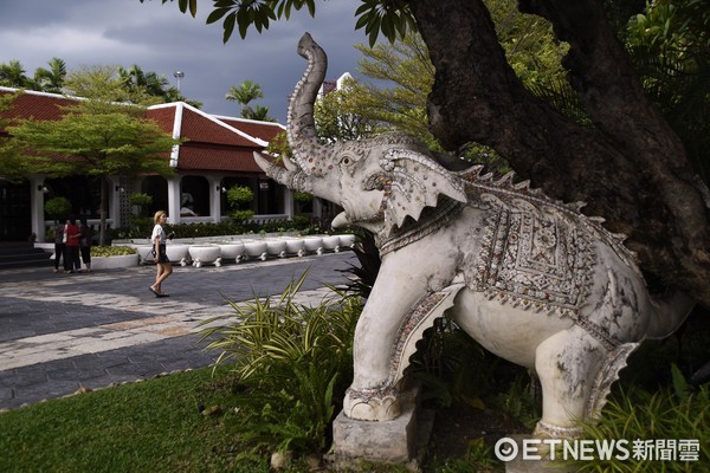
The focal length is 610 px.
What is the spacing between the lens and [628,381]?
3.37 metres

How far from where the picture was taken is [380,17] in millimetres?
4480

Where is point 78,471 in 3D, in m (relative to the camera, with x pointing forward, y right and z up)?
(3.14, -1.41, -1.20)

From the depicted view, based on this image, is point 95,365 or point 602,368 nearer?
point 602,368

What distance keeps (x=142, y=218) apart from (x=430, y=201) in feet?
66.1

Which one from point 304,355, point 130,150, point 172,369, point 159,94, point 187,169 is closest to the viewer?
point 304,355

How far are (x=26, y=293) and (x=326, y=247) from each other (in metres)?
10.2

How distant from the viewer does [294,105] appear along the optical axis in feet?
10.4

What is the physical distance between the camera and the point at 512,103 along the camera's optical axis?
298 cm

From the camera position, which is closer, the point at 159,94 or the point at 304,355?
the point at 304,355

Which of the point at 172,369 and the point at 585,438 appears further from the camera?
the point at 172,369

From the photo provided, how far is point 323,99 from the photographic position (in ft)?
73.6

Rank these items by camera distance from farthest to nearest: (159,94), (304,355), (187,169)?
(159,94) > (187,169) > (304,355)

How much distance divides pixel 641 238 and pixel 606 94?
0.73m

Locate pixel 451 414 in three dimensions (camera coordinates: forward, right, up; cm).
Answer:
(359, 56, -104)

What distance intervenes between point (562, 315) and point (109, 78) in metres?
19.9

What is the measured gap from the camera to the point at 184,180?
1064 inches

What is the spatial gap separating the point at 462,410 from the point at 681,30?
250 centimetres

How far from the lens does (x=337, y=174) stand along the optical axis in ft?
10.0

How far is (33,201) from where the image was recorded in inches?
757

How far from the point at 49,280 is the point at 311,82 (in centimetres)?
1271

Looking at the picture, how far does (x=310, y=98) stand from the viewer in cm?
319

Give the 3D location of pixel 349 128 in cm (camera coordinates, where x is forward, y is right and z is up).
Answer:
(2453, -21, 433)
